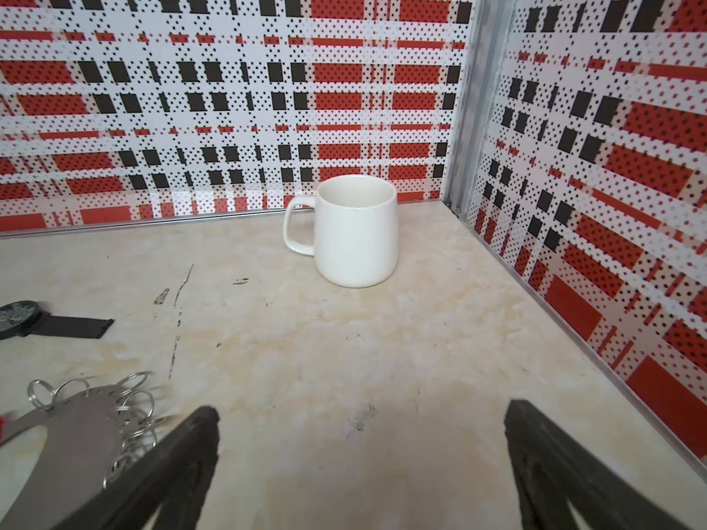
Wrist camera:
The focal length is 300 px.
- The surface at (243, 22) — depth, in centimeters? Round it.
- That's 36 centimeters.
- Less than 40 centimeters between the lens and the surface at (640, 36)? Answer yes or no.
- Yes
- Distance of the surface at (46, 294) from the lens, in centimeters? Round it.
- Roughly 31 centimeters from the viewpoint.
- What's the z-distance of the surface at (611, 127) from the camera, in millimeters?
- 269 millimeters.
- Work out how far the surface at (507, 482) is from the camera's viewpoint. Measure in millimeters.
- Roughly 180 millimeters from the viewpoint.
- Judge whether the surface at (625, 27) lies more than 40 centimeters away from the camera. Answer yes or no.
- No
